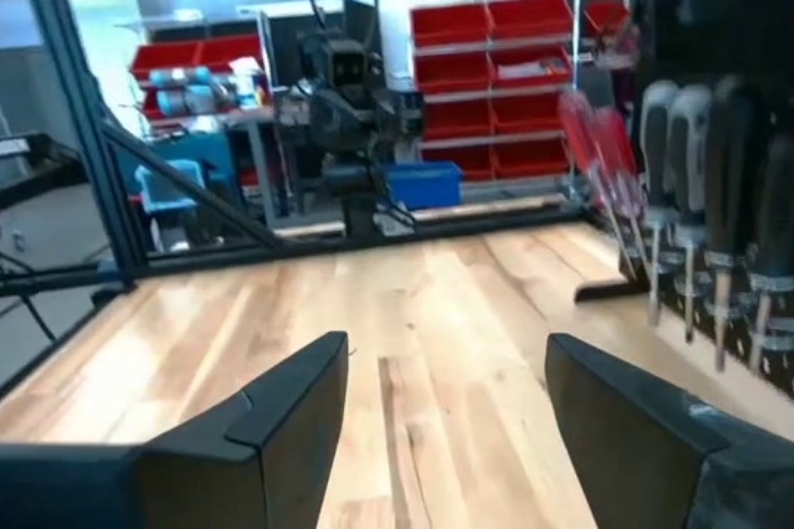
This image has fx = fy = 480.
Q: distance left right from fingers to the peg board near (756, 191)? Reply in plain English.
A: Close to 18.4 centimetres to the right.
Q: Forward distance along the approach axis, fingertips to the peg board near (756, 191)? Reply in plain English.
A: I'd say 16.4 centimetres.
